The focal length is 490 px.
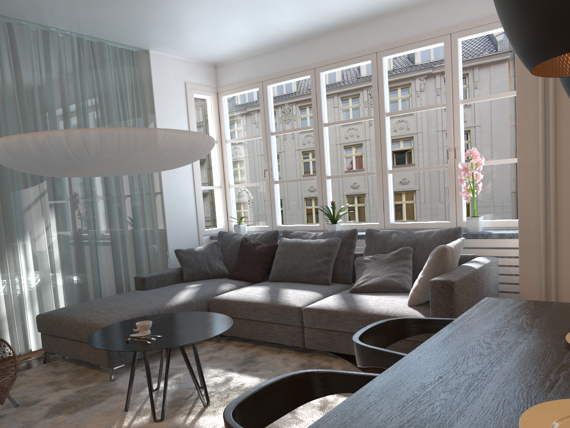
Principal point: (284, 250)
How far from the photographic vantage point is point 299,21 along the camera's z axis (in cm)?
452

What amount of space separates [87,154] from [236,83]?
10.5 ft

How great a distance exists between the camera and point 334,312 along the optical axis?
134 inches

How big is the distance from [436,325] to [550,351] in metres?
0.54

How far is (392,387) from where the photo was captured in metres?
1.32

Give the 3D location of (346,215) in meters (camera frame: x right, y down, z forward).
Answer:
(8.09, -4.68, 64.70)

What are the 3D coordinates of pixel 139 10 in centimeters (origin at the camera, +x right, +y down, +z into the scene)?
(-118, -196, 400)

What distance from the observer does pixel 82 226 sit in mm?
4481

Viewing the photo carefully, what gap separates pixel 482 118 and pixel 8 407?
191 feet

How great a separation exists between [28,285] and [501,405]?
13.0ft

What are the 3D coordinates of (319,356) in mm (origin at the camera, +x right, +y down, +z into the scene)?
(259, 783, 3664)

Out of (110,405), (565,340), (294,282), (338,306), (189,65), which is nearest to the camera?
(565,340)

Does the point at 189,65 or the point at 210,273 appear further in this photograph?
the point at 189,65

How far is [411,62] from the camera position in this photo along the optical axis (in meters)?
57.8

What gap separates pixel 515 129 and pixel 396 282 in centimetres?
5550

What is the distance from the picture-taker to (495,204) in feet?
177

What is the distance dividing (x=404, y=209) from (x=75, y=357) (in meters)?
59.2

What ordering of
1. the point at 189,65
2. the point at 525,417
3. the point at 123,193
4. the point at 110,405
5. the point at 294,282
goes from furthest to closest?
the point at 189,65 → the point at 123,193 → the point at 294,282 → the point at 110,405 → the point at 525,417

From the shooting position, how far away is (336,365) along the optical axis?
3443 mm

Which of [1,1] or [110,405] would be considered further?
[1,1]

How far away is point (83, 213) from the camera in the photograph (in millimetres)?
4490

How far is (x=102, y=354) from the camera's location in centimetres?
345

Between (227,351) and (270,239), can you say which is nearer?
(227,351)
